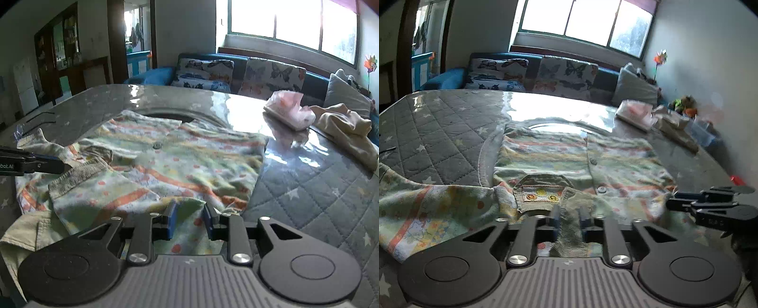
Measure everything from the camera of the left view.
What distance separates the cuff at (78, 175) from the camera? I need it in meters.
0.215 m.
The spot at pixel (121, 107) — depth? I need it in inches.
18.3 in.
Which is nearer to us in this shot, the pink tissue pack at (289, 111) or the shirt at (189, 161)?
The shirt.
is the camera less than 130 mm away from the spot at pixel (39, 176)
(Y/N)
N.
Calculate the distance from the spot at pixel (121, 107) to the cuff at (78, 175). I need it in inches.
12.2 in.
